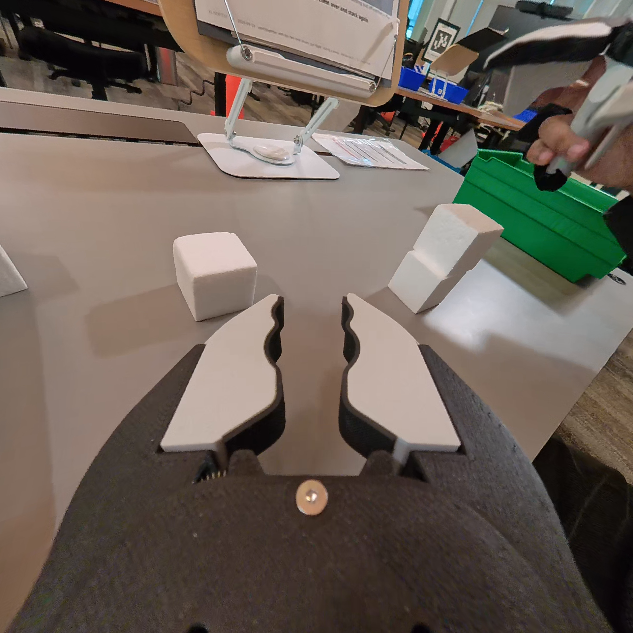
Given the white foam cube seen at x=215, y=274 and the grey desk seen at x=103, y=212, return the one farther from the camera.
The grey desk.
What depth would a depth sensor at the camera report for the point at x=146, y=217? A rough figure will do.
11 inches.
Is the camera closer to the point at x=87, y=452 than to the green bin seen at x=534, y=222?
Yes.
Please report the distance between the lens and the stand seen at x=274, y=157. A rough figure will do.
18 inches.
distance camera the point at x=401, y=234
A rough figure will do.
16 inches.
